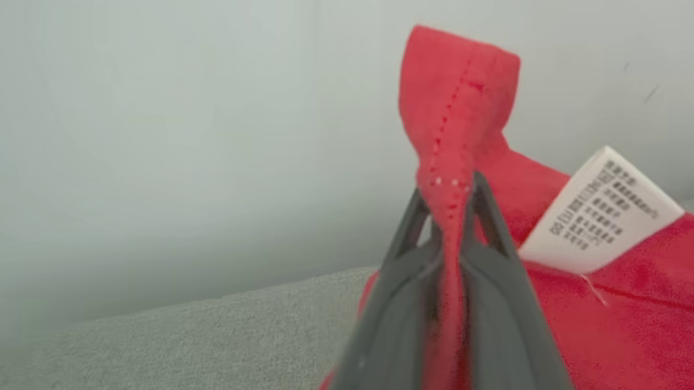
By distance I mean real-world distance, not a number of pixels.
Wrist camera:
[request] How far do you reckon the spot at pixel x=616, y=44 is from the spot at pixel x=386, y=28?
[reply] 17.5 cm
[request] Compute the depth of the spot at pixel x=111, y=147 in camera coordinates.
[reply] 38.7 cm
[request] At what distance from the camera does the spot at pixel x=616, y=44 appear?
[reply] 32.5 cm
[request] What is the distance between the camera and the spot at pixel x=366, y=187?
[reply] 43.2 cm
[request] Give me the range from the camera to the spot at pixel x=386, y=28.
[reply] 31.4 cm
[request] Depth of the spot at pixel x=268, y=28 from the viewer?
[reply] 31.3 cm
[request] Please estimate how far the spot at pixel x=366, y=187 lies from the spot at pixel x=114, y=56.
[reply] 21.0 cm
